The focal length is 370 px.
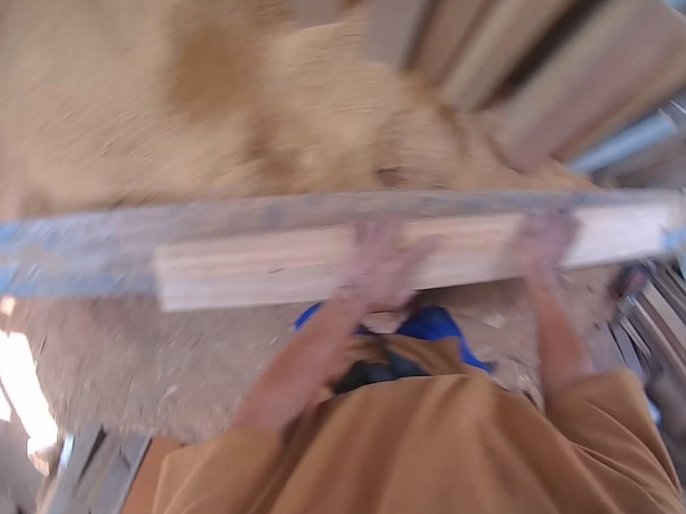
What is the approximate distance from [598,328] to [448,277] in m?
1.336

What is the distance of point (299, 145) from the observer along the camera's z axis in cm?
82.5

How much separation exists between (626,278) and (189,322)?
1853 mm

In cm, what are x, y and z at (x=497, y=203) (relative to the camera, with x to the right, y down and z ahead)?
(30.0, -10.1, 66.1)

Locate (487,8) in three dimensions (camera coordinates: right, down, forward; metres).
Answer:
(0.303, -0.528, 0.600)

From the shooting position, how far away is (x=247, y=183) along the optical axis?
0.797m

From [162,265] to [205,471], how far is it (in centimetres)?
39.9

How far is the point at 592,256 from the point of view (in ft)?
1.942

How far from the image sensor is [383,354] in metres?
0.531

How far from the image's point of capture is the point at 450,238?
57.9 cm

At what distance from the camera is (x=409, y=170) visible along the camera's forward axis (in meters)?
0.996

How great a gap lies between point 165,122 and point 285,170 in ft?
1.008

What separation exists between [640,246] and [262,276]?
2.583ft

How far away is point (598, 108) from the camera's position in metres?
0.769

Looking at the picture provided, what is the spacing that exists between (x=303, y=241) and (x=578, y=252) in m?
0.503

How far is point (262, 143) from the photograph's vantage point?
2.565 ft

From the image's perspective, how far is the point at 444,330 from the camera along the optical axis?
0.764 m

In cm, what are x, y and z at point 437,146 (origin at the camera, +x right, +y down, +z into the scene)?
(27.6, -32.4, 101.1)
